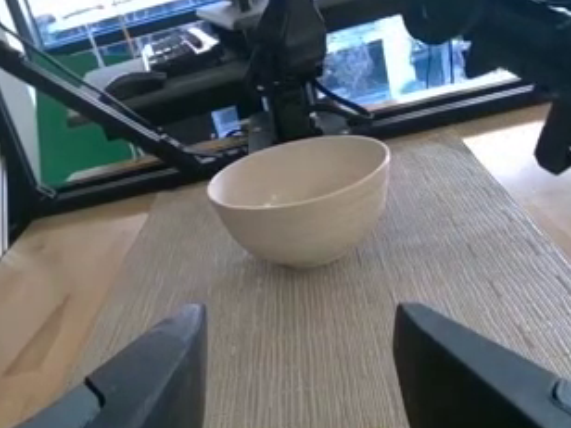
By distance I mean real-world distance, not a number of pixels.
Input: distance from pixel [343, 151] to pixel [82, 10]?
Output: 323.1 cm
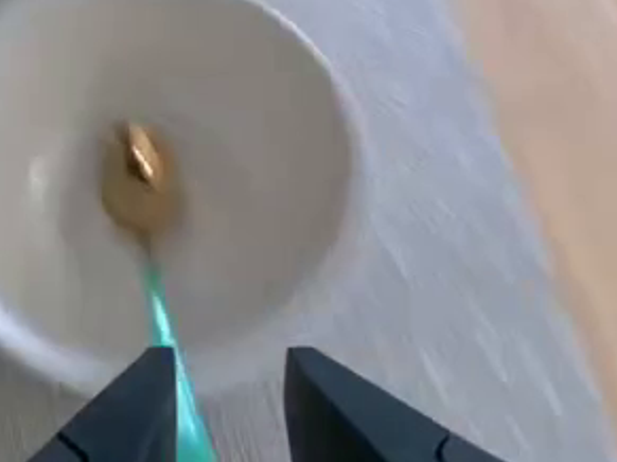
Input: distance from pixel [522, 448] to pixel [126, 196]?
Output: 19.5 cm
